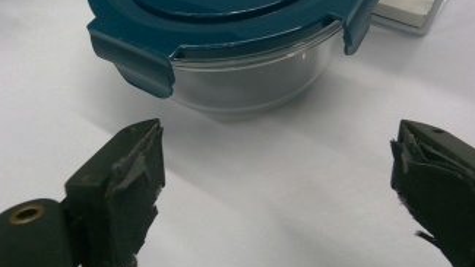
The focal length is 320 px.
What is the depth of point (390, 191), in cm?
15.7
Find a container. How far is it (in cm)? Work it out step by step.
Pixel: (219, 22)
Endpoints: (89, 29), (367, 29)
Span in the image = 367 − 89 = 278 px
Physical span ≈ 12.8 cm
Distance = focal length × physical span / span in the image = 320 × 12.8 / 278 = 14.7 cm
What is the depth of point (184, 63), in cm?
13.4
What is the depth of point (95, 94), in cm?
21.5
